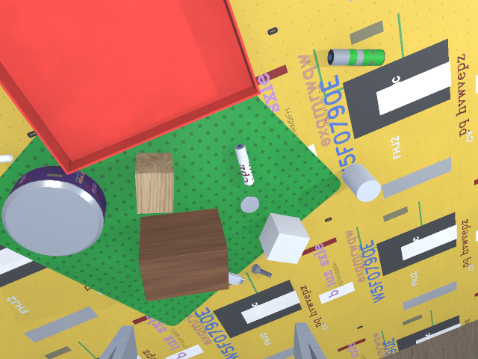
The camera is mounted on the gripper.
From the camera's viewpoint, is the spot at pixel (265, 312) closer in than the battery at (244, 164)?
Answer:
No.
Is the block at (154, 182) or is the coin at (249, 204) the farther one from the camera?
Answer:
Out of the block at (154, 182) and the coin at (249, 204), the one further from the camera is the coin.
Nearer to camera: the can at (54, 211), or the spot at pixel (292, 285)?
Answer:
Comparing the can at (54, 211) with the spot at pixel (292, 285), the nearer to the camera is the can at (54, 211).
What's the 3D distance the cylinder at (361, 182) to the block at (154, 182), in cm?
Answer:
The 3D distance between the cylinder at (361, 182) and the block at (154, 182) comes to 20.7 cm.
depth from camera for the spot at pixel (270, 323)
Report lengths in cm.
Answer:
In this image, the depth of the spot at pixel (270, 323) is roughly 53.3 cm.
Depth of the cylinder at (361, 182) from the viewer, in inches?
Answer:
The camera sees the cylinder at (361, 182) at a depth of 15.4 in.
